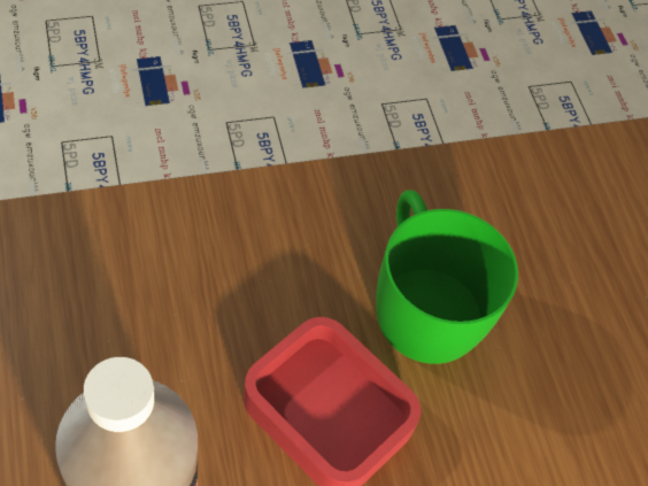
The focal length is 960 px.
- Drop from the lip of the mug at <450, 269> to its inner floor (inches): 2.7
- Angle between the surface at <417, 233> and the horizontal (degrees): 88
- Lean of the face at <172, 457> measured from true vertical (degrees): 27
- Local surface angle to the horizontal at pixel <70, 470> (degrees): 63
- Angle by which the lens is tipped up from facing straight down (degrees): 33
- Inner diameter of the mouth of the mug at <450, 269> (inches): 3.3
